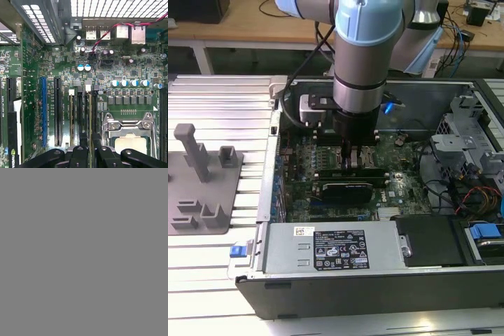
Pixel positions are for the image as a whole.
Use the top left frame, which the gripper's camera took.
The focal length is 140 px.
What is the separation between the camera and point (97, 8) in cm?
13.5

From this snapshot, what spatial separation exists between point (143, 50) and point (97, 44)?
2.32 inches

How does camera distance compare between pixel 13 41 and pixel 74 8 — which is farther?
pixel 13 41

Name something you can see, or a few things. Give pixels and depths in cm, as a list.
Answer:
- processor socket (130,140): 18.4 cm

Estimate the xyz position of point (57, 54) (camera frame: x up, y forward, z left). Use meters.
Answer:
(0.040, 0.186, 0.036)

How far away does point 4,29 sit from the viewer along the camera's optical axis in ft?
0.431

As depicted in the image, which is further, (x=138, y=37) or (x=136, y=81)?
(x=136, y=81)

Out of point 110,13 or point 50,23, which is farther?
point 110,13

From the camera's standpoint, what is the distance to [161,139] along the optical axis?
19.0cm

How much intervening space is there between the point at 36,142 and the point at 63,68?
96mm

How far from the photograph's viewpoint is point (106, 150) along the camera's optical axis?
10.2cm

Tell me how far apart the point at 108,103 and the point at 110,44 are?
0.079 m

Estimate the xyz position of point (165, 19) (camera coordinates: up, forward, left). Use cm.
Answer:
(7.2, 15.8, -9.2)

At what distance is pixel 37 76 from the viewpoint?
15.5cm

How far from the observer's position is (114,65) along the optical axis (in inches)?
7.51

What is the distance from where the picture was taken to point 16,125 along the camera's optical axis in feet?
0.377

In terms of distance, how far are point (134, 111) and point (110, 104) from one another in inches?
1.35

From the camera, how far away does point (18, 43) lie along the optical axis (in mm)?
177
